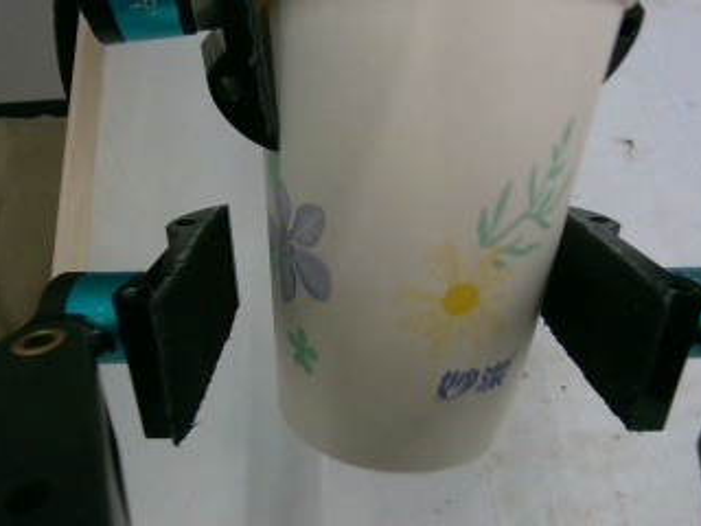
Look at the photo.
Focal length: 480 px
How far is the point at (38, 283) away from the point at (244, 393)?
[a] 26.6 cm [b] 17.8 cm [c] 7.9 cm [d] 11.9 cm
[b] 17.8 cm

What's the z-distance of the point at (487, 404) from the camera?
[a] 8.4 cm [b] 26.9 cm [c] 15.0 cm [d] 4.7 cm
[a] 8.4 cm

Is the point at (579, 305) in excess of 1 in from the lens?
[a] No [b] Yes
[b] Yes

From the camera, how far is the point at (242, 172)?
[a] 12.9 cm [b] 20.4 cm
[b] 20.4 cm

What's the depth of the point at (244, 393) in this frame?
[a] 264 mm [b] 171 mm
[b] 171 mm

